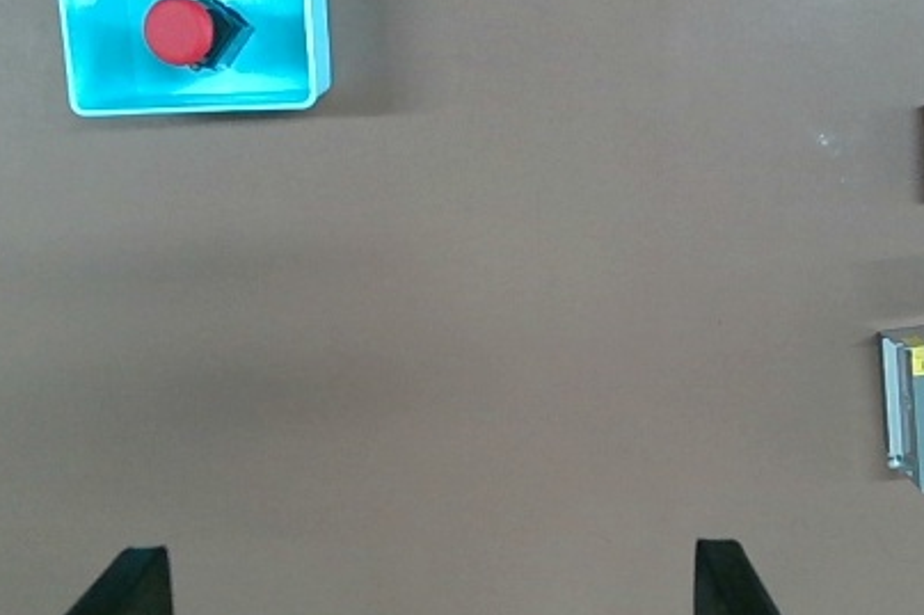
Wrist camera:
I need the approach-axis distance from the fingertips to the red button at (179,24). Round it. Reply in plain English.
The gripper's remaining advance to be level with the red button at (179,24) is 34 cm.
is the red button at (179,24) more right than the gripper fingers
no
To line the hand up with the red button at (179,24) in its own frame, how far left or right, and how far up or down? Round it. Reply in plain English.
To line the gripper up with the red button at (179,24) in its own frame, it should move 17 cm left and 15 cm up.
